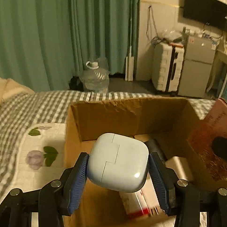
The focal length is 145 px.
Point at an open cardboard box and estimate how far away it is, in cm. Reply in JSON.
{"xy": [100, 118], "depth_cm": 25.1}
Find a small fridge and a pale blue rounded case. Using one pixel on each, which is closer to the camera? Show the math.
Small fridge: pixel (197, 69), depth: about 145.4 cm
Pale blue rounded case: pixel (118, 162), depth: about 10.0 cm
Depths: 10.0 < 145.4
Closer: pale blue rounded case
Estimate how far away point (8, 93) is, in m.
0.42
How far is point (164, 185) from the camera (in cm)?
7.4
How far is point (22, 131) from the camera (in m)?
0.29
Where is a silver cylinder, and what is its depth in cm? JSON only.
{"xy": [180, 165], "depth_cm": 22.7}
